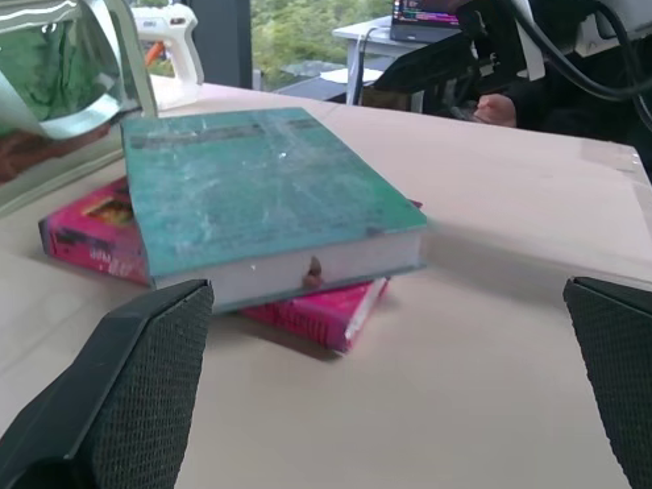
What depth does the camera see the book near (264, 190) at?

13.7 in.

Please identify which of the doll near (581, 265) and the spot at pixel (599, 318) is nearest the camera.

This photo doesn't show any doll.

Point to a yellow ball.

I'd need a view that shows the yellow ball, and this one doesn't.

